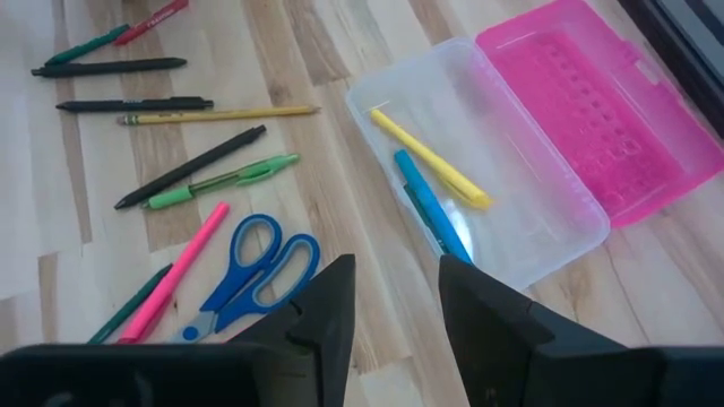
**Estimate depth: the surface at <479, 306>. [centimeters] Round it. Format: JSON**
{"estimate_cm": 8}

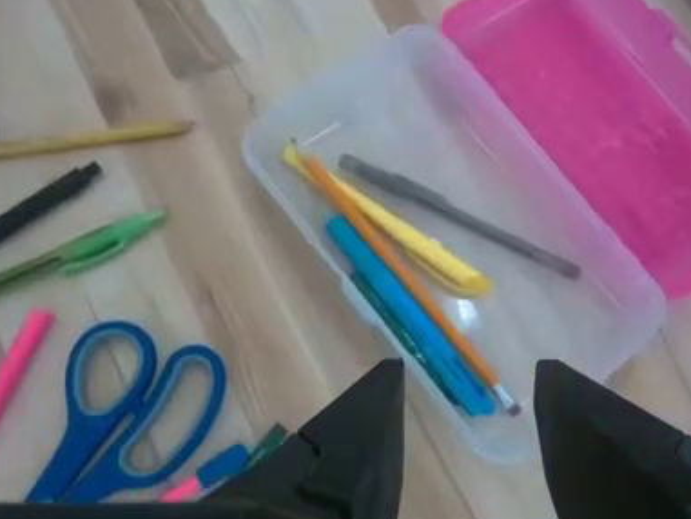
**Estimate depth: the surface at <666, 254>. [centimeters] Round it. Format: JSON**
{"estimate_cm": 34}

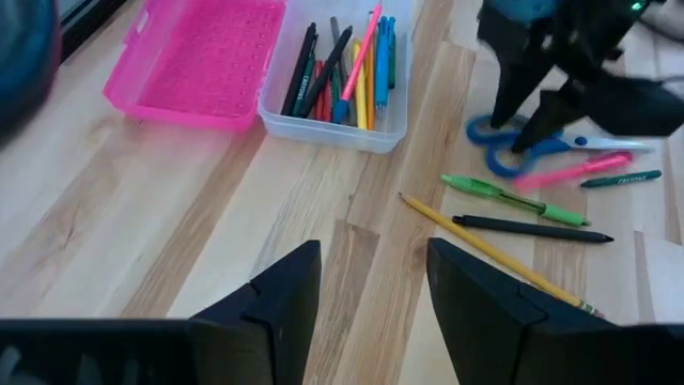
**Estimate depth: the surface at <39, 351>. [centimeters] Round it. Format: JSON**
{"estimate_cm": 3}

